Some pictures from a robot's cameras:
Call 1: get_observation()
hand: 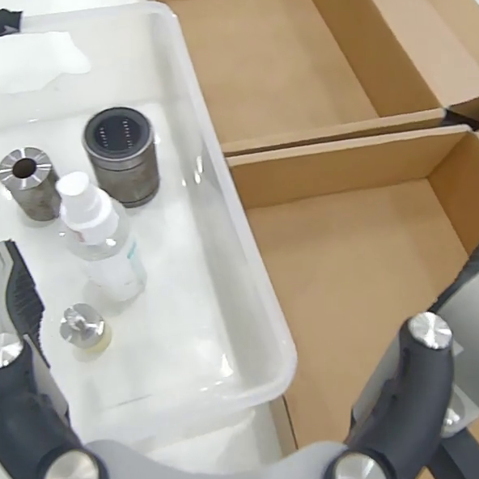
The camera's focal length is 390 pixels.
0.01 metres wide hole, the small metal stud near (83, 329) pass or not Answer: no
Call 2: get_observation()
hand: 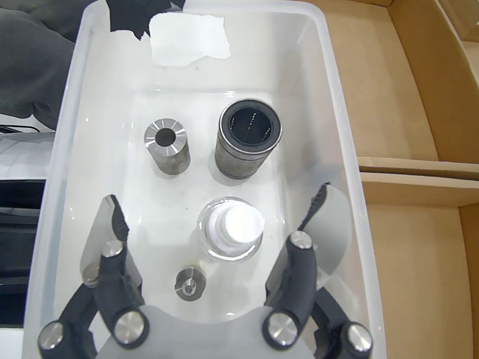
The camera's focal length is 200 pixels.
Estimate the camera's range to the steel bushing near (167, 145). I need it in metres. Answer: The range from the camera to the steel bushing near (167, 145) is 0.186 metres.
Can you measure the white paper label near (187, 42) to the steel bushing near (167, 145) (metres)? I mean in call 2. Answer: Between the white paper label near (187, 42) and the steel bushing near (167, 145), the distance is 0.102 metres.
